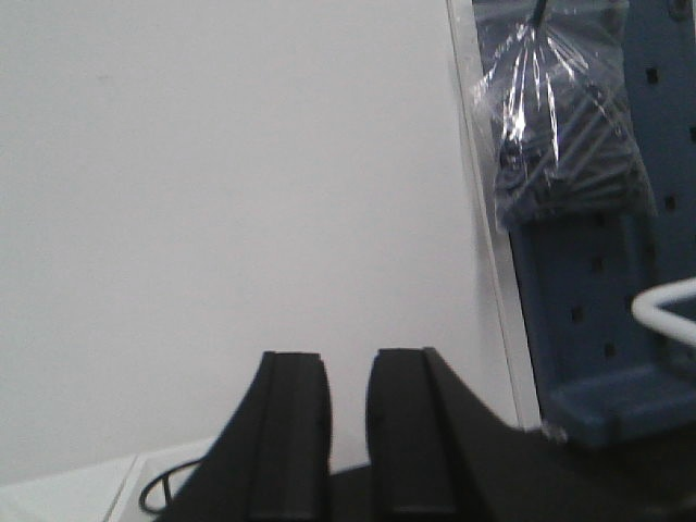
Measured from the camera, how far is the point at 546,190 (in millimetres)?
562

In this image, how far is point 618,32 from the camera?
2.017ft

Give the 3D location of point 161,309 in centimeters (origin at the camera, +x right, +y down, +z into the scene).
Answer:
(-22.1, 7.7, 64.2)

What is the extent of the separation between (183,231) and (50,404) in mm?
257

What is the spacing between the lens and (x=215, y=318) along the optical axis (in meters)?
0.649

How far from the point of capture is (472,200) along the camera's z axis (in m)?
0.661

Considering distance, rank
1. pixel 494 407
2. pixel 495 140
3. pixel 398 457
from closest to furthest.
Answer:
pixel 398 457 → pixel 495 140 → pixel 494 407

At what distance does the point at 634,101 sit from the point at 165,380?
64.1cm

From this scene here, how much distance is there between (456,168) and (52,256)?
48.4cm

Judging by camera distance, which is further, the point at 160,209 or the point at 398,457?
the point at 160,209

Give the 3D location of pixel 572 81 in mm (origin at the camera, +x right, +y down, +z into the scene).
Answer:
(245, -179, 592)

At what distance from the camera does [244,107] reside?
24.81 inches

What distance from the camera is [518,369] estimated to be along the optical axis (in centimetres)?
67.2

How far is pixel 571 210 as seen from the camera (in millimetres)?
575

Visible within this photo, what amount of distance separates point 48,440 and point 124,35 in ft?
1.581

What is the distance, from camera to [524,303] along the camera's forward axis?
2.123 ft

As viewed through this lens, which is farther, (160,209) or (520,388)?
(520,388)

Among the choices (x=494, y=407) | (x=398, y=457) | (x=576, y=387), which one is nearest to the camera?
(x=398, y=457)

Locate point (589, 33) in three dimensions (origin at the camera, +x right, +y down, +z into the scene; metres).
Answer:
(0.270, -0.237, 0.608)

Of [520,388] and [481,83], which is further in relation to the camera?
[520,388]

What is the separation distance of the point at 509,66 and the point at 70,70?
0.493 m

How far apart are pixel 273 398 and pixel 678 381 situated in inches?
26.43

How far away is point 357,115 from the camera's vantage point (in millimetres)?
642
